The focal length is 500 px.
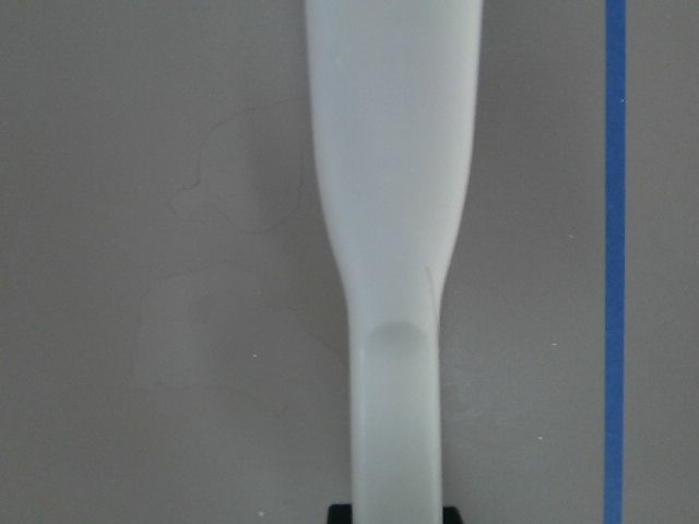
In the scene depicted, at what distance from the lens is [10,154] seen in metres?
0.303

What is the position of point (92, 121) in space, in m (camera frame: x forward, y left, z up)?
(0.295, 0.151, 0.081)

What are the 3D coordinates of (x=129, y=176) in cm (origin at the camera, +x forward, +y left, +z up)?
(29.7, 13.0, 4.9)

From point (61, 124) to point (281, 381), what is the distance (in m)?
0.200

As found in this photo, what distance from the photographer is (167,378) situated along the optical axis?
31.1 cm

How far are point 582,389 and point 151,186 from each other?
274mm

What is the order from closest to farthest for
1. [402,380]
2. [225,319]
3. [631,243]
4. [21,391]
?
[402,380], [631,243], [225,319], [21,391]

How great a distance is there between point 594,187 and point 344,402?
0.185 meters

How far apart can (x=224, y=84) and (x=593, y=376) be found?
26.4 cm

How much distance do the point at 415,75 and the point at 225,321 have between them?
0.192 m

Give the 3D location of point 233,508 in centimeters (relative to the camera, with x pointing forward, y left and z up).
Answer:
(31.8, 7.4, -15.6)

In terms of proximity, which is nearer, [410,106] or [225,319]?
[410,106]

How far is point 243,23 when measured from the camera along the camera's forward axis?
0.278 meters

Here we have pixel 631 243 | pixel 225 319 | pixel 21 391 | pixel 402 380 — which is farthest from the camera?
pixel 21 391

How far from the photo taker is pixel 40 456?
32.9 cm

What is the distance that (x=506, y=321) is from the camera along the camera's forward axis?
0.284 metres

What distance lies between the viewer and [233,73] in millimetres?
282

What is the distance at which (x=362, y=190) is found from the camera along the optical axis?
168 mm

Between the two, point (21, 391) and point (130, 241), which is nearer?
point (130, 241)

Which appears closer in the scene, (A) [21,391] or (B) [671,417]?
(B) [671,417]

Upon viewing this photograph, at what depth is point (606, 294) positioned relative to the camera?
0.276 metres

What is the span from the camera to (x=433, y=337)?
0.565 feet

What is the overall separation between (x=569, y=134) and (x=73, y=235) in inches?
11.45
